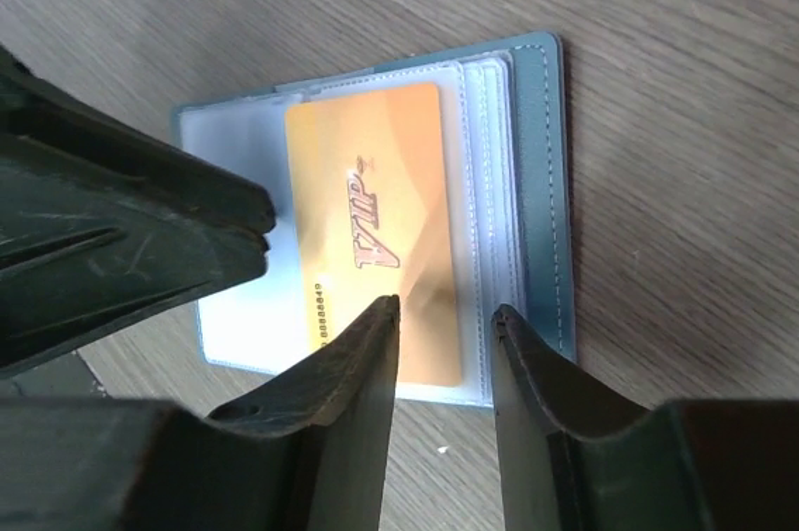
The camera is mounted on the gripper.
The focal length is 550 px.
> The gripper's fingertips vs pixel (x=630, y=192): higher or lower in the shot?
Lower.
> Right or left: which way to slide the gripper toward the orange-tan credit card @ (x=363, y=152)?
Left.
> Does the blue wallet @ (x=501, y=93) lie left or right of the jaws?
Right.
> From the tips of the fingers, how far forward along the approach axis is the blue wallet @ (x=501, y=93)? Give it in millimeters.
~37 mm.
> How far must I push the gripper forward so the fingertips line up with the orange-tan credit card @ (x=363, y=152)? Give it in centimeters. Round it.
~4 cm.
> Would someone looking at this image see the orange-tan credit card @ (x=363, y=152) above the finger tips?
Yes.
